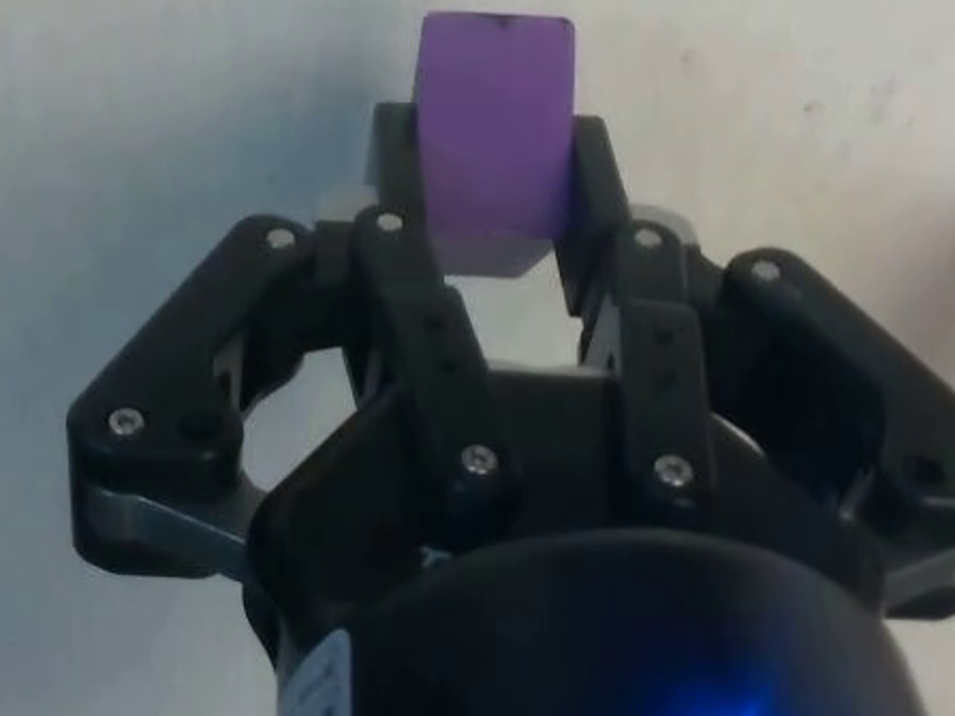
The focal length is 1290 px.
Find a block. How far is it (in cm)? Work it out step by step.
Location: (494, 146)
Opposite edges: (417, 145), (571, 145)
Apparent size = 571 − 417 = 154 px
Actual size ≈ 2.4 cm
Distance = focal length × actual size / apparent size = 1290 × 2.4 / 154 = 20.1 cm
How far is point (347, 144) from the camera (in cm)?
32.9
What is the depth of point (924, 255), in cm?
34.1
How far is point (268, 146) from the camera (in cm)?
33.0
